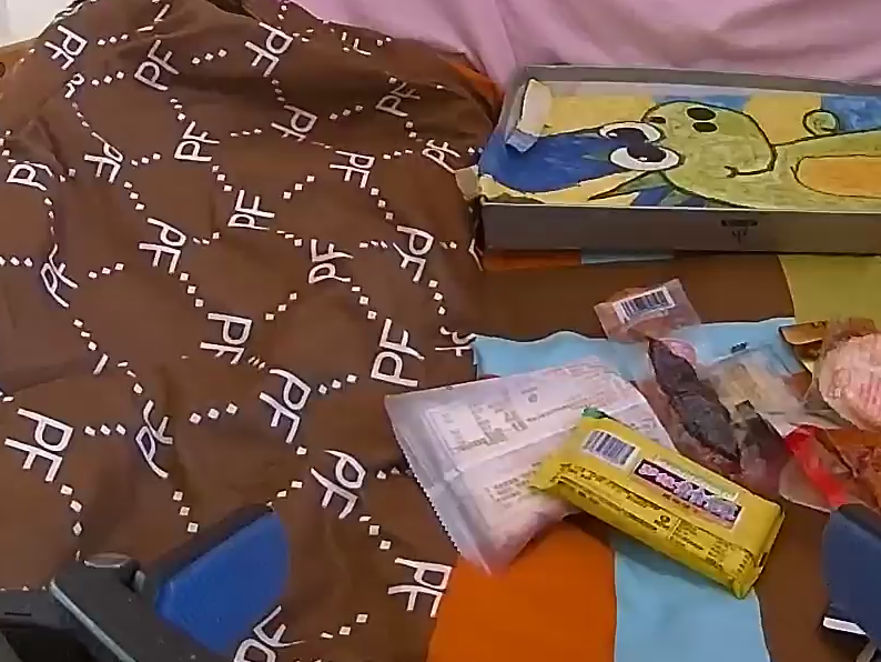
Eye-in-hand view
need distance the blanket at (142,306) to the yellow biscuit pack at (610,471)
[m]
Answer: That's roughly 0.269 m.
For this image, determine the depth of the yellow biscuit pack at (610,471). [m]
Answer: Roughly 0.373 m.
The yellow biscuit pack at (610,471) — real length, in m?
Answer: My estimate is 0.107 m.
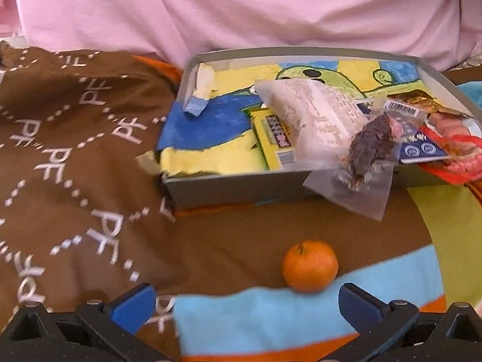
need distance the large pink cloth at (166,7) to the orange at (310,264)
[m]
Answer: That's roughly 0.372 m.
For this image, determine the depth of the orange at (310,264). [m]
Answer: Roughly 0.174 m.
